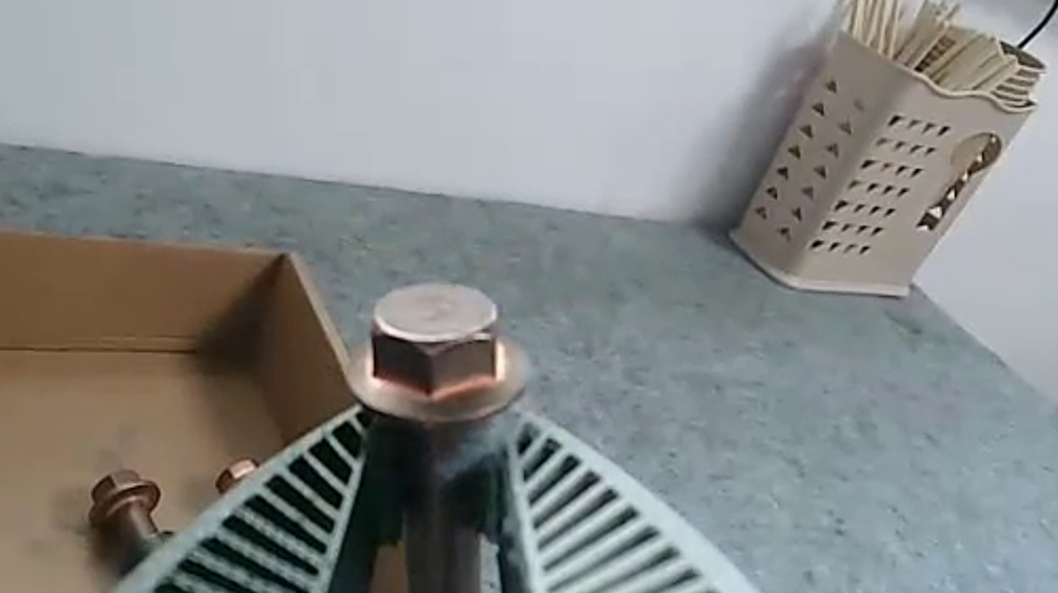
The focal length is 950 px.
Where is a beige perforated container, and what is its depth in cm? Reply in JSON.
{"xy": [883, 155], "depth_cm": 59.9}
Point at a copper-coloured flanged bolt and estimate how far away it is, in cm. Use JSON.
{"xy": [123, 496], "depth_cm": 28.0}
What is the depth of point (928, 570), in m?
0.432
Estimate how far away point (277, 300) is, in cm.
36.3
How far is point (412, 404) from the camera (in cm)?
11.3
